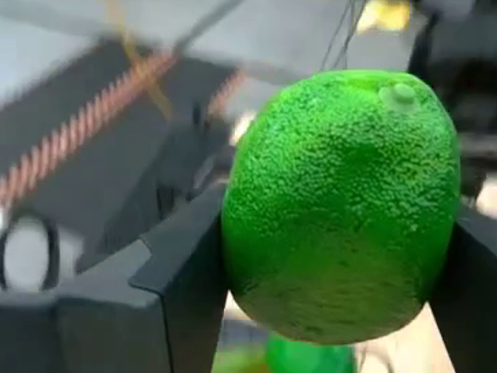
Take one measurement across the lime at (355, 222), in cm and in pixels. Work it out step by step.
Physical size: about 4.4 cm
Endpoints: (221, 222), (453, 222)
Apparent size = 453 - 221 = 232 px
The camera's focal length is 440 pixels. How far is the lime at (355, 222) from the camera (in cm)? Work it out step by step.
Distance = focal length * physical size / apparent size = 440 * 4.4 / 232 = 8.3 cm
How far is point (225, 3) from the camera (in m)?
3.507
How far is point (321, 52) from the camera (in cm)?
297.5
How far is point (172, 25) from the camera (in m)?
3.129
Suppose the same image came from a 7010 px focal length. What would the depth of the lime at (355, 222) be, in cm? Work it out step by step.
Distance = focal length * physical size / apparent size = 7010 * 4.4 / 232 = 132.9 cm
